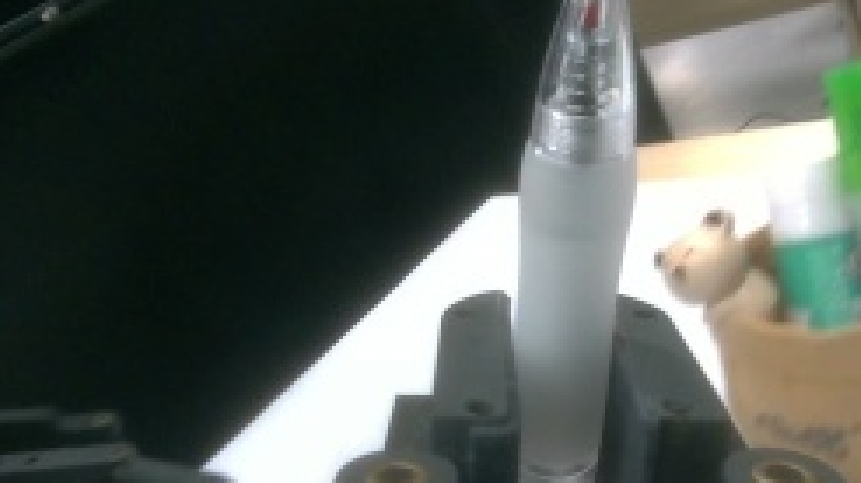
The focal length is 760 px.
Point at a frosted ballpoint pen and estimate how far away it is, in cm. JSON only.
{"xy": [579, 173], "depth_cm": 7.5}
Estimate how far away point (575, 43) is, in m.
0.07
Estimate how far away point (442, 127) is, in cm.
140.2
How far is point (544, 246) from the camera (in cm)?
8.1
